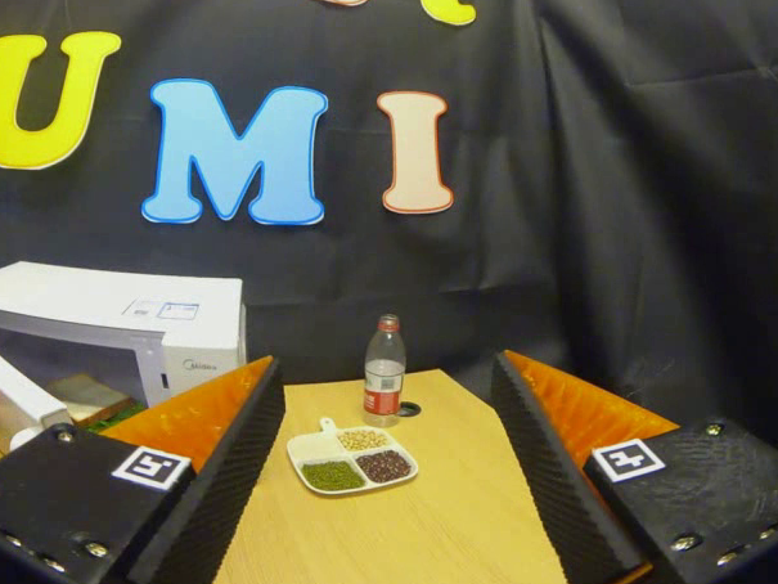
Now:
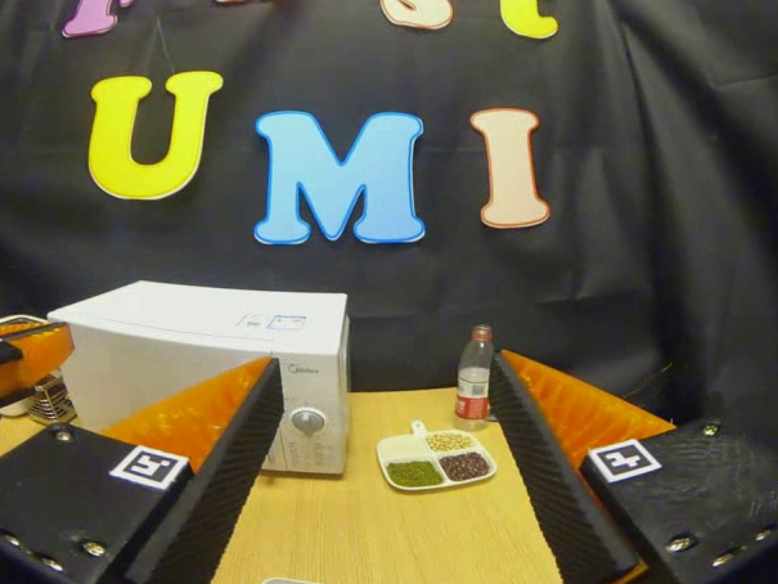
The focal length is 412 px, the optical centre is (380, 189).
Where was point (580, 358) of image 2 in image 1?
[483, 349]
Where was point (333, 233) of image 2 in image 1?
[227, 212]
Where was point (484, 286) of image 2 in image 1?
[384, 274]
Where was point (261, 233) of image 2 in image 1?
[149, 210]
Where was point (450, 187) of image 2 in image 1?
[352, 168]
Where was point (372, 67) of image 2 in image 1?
[280, 39]
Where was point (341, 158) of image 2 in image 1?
[239, 133]
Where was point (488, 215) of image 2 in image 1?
[390, 200]
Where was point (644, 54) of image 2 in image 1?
[561, 50]
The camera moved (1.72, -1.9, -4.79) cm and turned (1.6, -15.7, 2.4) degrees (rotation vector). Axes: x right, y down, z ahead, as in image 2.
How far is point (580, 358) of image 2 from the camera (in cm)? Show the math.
Match in image 1: (483, 349)
Lens distortion: too large to triangulate
Estimated depth ≈ 79.8 cm
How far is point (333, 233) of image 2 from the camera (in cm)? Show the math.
Match in image 1: (227, 212)
Lens distortion: too large to triangulate
Estimated depth ≈ 79.7 cm
